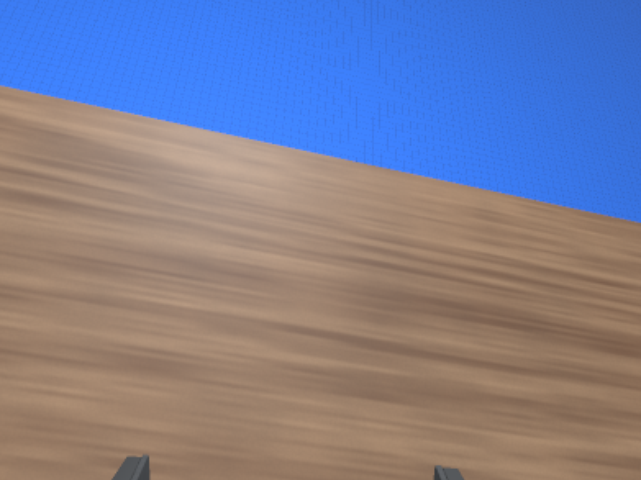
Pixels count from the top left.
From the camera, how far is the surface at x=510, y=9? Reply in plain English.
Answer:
The estimated depth of the surface at x=510, y=9 from the camera is 209 cm.
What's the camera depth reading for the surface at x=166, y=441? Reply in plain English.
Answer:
The range from the camera to the surface at x=166, y=441 is 16 cm.
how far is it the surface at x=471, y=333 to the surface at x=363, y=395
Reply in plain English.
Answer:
The surface at x=471, y=333 and the surface at x=363, y=395 are 5 cm apart.
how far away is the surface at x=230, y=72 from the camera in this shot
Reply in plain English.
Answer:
From the viewpoint of this photo, the surface at x=230, y=72 is 153 cm away.
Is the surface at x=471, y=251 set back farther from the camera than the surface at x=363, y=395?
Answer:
Yep
